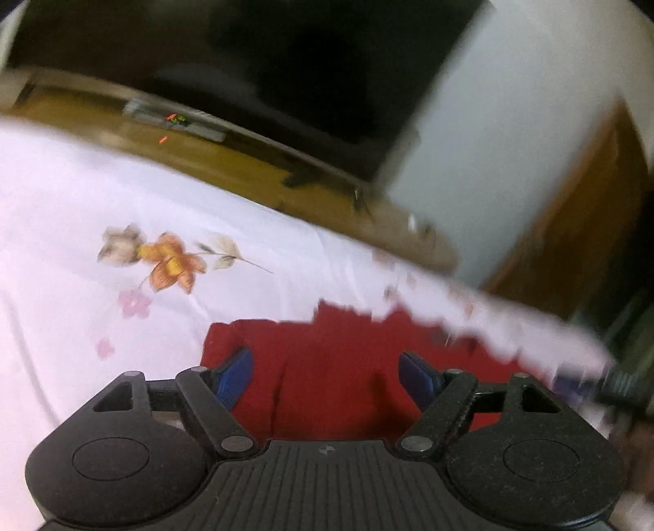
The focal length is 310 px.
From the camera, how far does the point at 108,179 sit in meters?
0.198

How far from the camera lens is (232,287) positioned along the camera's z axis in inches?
7.87

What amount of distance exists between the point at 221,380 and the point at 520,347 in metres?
0.473

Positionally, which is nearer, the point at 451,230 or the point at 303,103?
the point at 303,103

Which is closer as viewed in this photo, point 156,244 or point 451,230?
point 156,244

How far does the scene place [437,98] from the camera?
36.66 inches

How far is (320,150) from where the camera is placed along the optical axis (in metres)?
0.734

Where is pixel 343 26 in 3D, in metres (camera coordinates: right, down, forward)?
(0.033, -0.598, 0.535)

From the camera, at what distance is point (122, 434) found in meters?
0.053

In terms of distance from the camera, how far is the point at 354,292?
281 mm

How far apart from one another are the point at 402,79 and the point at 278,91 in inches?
12.31

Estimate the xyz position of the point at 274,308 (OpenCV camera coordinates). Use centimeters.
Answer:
(-3.8, 1.9, 20.8)

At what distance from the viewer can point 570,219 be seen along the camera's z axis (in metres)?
1.172

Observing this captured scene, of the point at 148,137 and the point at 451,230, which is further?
the point at 451,230

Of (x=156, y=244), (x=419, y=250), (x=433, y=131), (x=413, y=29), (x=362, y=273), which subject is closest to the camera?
(x=156, y=244)

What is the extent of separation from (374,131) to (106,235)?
2.351ft

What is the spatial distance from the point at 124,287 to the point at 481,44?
4.316ft

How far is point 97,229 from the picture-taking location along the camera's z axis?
158 millimetres

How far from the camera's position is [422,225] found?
110.7cm

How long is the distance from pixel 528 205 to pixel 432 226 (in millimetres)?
595

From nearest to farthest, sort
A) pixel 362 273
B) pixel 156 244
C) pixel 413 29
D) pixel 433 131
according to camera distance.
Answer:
pixel 156 244
pixel 362 273
pixel 413 29
pixel 433 131

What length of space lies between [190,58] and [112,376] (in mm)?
725

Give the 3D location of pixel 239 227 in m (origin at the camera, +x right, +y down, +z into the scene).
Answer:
(-0.079, -0.046, 0.258)
